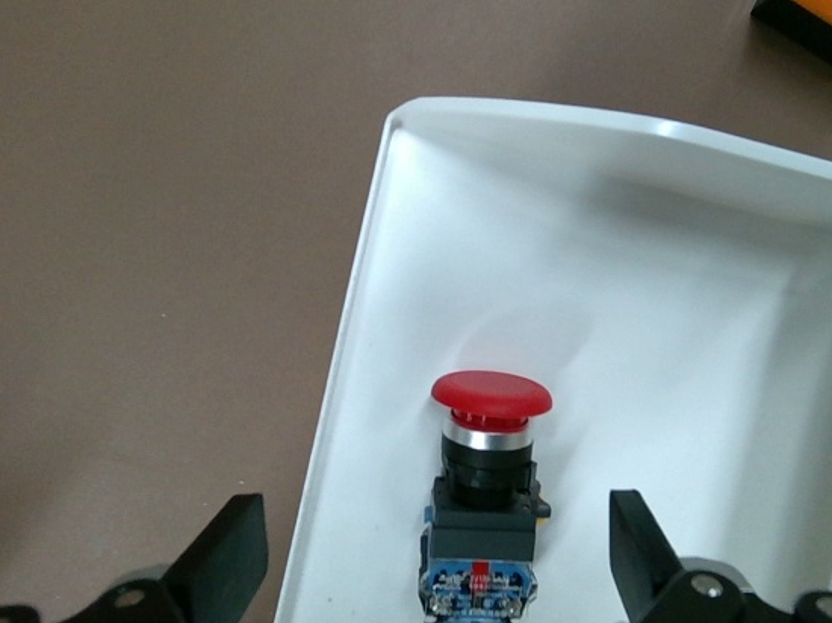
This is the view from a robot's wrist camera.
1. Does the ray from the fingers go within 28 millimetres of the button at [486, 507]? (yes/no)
yes
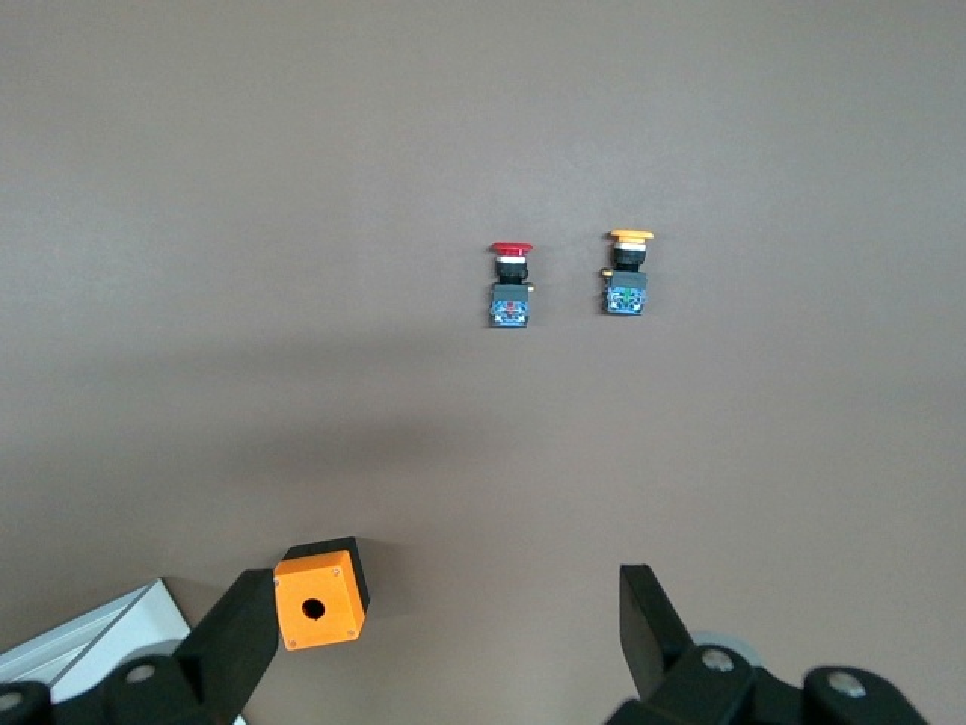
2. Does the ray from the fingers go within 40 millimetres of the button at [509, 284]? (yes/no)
no
